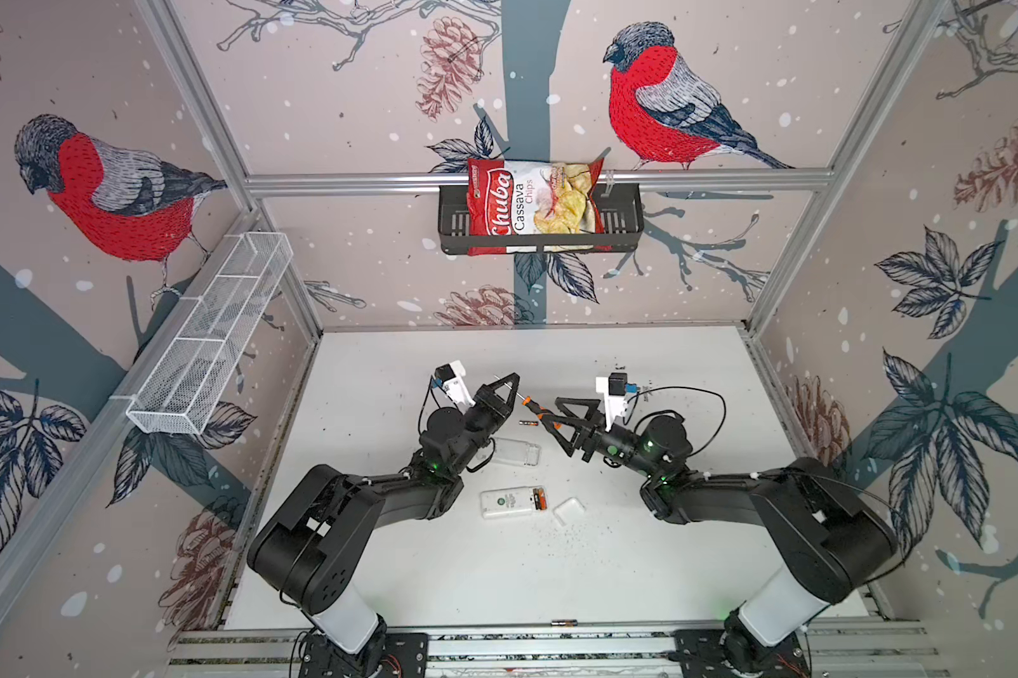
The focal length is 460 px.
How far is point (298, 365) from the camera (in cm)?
122.4
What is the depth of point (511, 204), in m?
0.888
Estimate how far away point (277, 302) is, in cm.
113.8
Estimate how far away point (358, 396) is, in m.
1.100
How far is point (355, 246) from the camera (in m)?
1.093
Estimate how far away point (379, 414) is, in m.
1.060
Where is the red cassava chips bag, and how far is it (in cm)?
(504, 198), 88.3 cm
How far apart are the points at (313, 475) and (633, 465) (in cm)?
48.1
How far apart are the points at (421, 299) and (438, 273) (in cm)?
10.4
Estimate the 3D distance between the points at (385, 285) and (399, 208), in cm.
22.2
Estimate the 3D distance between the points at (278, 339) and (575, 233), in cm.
75.8
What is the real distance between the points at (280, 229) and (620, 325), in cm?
87.2
